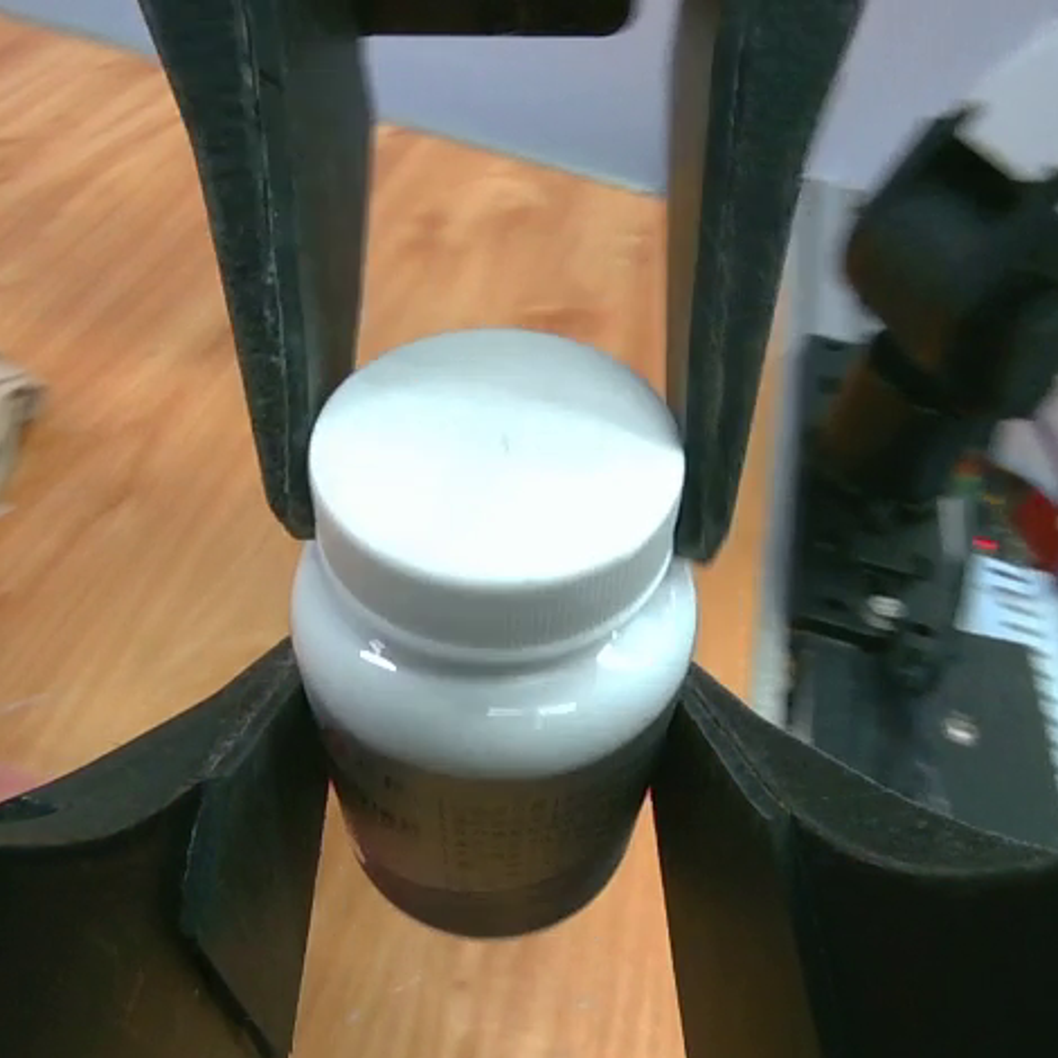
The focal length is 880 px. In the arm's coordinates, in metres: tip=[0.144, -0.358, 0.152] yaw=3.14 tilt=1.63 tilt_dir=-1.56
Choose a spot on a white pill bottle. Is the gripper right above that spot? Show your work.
White pill bottle: pixel (494, 597)
Where the gripper would land: (435, 941)
Gap right in the picture ≈ -0.007 m (measured parallel to the ground, though from here the point appears right of the landing spot)
Gap up in the picture ≈ -0.039 m (measured parallel to the ground, though from here the point appears above the landing spot)
Picture right, in the arm's axes = (cos(yaw), sin(yaw)) = (cos(3.14), sin(3.14)) = (-1.000, 0.002)
Picture up, in the arm's axes = (-sin(yaw), cos(yaw)) = (-0.002, -1.000)
Move = gap right × picture right + gap up × picture up = -0.007 × (-1.000, 0.002) + (-0.039) × (-0.002, -1.000) = (0.007, 0.039) m
New position = tip + move = (0.144, -0.358) + (0.007, 0.039) = (0.151, -0.319) m
Length of the move = √(0.007² + 0.039²) = 0.040 m
Lined up (within 0.02 m)? 0.040 ≥ 0.02, so no
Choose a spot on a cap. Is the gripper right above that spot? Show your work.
Cap: pixel (498, 471)
Where the gripper would land: (435, 941)
Gap right in the picture ≈ -0.008 m (measured parallel to the ground, though from here the point appears right of the landing spot)
Gap up in the picture ≈ -0.026 m (measured parallel to the ground, though from here the point appears above the landing spot)
Picture right, in the arm's axes = (cos(yaw), sin(yaw)) = (cos(3.14), sin(3.14)) = (-1.000, 0.002)
Picture up, in the arm's axes = (-sin(yaw), cos(yaw)) = (-0.002, -1.000)
Move = gap right × picture right + gap up × picture up = -0.008 × (-1.000, 0.002) + (-0.026) × (-0.002, -1.000) = (0.008, 0.026) m
New position = tip + move = (0.144, -0.358) + (0.008, 0.026) = (0.152, -0.332) m
Length of the move = √(0.008² + 0.026²) = 0.027 m
Lined up (within 0.02 m)? 0.027 ≥ 0.02, so no
